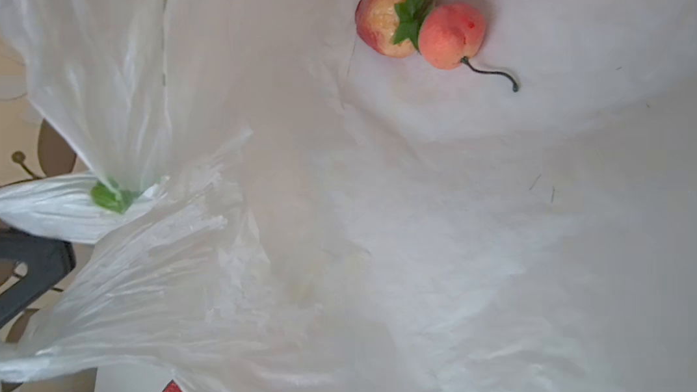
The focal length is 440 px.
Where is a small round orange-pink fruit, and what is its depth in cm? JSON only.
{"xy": [455, 27], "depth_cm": 27.7}
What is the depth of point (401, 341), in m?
0.300
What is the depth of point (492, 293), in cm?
26.4
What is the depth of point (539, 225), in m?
0.251
